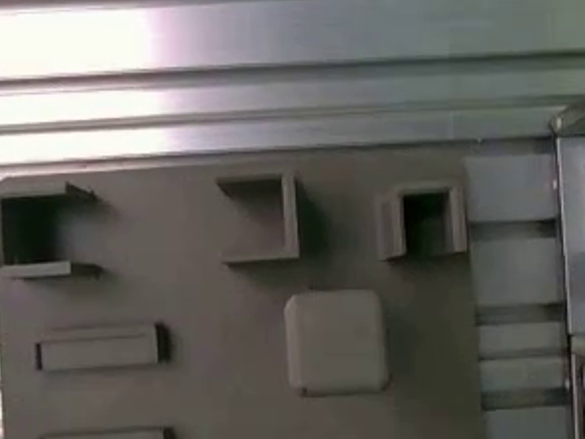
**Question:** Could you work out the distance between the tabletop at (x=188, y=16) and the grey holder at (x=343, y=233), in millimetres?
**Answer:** My estimate is 126 mm.

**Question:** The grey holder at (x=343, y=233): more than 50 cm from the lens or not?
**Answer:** no

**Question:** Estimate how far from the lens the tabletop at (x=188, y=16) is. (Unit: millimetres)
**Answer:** 375 mm.

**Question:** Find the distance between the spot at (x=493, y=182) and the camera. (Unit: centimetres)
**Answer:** Depth: 36.6 cm.

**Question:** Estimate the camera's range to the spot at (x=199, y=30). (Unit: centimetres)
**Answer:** About 37.4 cm.

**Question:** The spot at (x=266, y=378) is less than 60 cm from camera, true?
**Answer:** yes

